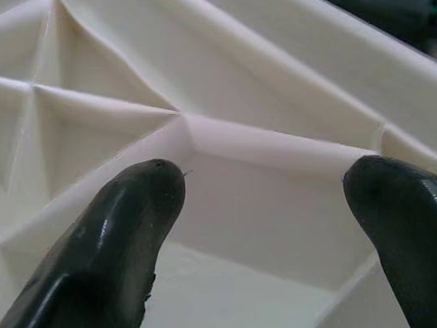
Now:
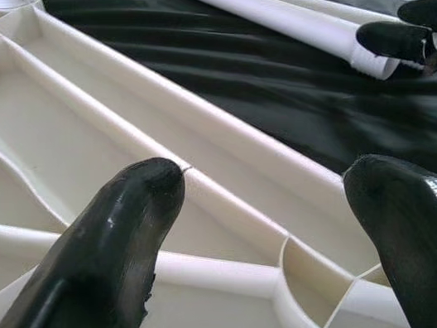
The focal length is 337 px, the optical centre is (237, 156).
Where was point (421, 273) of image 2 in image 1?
on the gripper
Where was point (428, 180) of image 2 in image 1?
on the gripper
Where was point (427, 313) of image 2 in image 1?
on the gripper
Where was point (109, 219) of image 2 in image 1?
on the gripper
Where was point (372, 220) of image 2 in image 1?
on the gripper
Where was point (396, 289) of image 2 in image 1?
on the gripper
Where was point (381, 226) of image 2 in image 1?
on the gripper
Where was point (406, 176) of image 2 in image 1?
on the gripper
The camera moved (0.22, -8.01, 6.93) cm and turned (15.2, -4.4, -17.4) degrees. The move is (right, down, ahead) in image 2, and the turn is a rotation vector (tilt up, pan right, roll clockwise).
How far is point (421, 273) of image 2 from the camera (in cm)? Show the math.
In image 1: it moves with the camera, so can't triangulate
Estimated depth ≈ 6.8 cm
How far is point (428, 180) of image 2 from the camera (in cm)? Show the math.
In image 1: it moves with the camera, so can't triangulate
Estimated depth ≈ 7.0 cm
